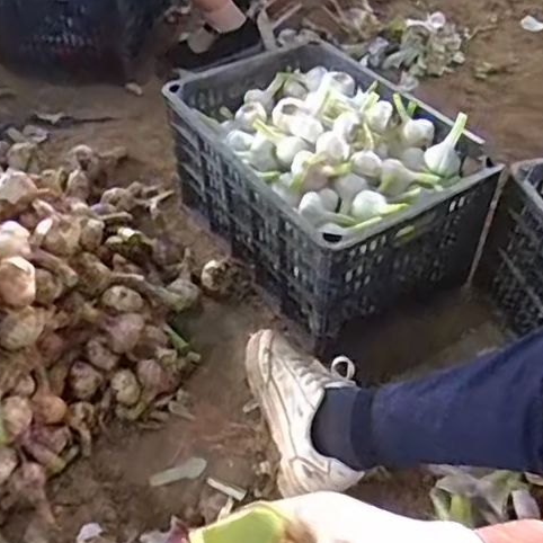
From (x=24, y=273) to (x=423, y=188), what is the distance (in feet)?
1.75

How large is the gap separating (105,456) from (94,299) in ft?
0.67

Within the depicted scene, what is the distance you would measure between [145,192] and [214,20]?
520 mm

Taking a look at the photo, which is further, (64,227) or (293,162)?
(293,162)

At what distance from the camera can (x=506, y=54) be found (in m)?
1.60

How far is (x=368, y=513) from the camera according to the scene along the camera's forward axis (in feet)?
1.01

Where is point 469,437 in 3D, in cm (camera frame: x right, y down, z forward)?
(19.5, 16.4, 61.9)

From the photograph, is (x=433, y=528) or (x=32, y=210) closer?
(x=433, y=528)

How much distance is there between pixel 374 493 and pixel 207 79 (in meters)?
0.66

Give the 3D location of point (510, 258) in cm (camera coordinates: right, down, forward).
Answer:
(34.6, -1.9, 91.0)

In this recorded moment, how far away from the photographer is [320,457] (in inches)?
27.51

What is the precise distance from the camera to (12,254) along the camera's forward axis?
73.8 cm

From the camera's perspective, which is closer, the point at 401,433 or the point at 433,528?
the point at 433,528

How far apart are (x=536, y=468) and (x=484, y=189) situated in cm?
39.3

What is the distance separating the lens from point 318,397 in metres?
0.73

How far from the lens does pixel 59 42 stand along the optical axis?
1.39 meters

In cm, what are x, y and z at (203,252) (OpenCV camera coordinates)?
(-11.4, -3.1, 106.1)

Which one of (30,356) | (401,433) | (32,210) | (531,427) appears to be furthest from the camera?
(32,210)

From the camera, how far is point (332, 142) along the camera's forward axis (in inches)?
32.86

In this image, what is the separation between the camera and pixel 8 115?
128.3 centimetres

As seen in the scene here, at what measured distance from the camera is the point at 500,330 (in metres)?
0.95

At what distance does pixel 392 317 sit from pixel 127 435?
1.302 feet

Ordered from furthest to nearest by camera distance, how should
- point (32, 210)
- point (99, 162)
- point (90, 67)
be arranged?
point (90, 67) > point (99, 162) > point (32, 210)
